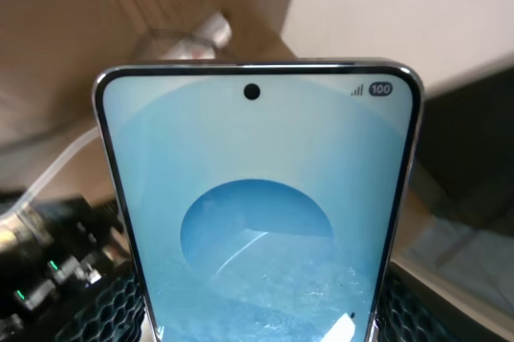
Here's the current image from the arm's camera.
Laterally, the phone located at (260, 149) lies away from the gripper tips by 0.2 centimetres right.
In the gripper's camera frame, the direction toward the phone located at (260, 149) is up.
